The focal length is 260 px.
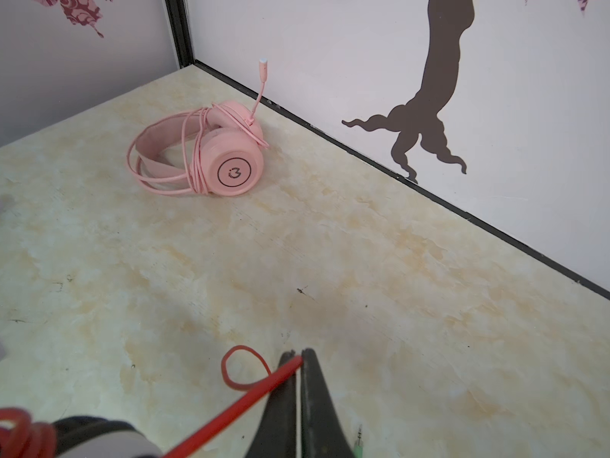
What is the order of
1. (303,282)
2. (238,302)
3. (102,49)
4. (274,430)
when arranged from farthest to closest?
(102,49), (303,282), (238,302), (274,430)

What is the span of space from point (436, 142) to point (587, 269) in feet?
1.075

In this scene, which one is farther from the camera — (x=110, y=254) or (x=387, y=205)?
(x=387, y=205)

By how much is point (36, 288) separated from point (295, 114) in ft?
1.740

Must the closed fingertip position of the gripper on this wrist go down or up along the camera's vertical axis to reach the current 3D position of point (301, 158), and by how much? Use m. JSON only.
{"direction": "up", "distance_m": 0.177}

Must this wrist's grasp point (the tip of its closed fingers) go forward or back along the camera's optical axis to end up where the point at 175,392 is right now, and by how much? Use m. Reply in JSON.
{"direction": "forward", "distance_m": 0.183}

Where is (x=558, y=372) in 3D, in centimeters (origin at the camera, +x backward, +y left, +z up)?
(-35.5, -33.1, -17.4)

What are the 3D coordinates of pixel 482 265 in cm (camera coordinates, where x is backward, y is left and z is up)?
(-42.8, -28.6, -5.3)

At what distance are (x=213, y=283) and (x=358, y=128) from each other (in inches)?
15.88

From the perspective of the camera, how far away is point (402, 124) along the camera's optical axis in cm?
48.7

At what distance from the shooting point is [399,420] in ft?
0.980

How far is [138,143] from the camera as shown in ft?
1.302

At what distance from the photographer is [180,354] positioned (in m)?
0.298

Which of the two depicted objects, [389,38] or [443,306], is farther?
[389,38]

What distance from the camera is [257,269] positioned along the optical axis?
366 millimetres

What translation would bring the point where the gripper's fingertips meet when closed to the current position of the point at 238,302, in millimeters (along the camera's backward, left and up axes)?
(-242, 84, -43)

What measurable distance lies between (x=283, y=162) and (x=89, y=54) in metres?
0.451

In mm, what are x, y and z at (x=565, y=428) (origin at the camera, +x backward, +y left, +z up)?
(-322, -305, -218)

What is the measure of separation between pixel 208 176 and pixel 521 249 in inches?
21.78

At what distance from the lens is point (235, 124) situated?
385 mm

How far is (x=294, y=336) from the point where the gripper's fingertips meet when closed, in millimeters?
244

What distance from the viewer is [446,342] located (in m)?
0.353

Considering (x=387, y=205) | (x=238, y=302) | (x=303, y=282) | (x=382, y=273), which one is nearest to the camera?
(x=238, y=302)

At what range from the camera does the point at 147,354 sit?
0.961 ft

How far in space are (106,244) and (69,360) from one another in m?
0.136

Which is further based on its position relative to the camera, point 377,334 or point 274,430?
point 377,334

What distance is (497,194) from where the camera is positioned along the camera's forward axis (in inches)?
18.58
